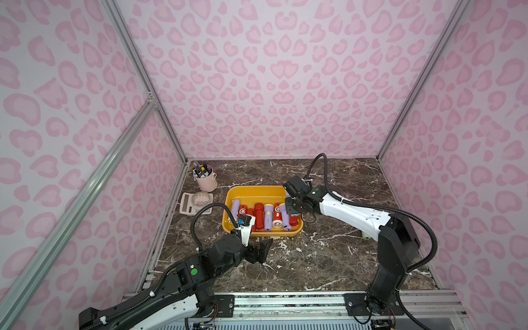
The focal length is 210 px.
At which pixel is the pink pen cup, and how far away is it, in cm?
(207, 184), 105.5 cm
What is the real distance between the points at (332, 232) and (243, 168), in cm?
59.1
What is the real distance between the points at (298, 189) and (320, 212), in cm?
10.3
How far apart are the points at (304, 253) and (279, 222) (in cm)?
16.6
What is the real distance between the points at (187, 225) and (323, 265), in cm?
63.1
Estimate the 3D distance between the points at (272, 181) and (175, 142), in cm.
57.6
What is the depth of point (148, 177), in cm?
94.6
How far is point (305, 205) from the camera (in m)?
0.63
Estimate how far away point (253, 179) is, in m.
1.14
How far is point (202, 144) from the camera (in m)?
1.19
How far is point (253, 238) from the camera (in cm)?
92.0
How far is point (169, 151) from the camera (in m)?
1.13
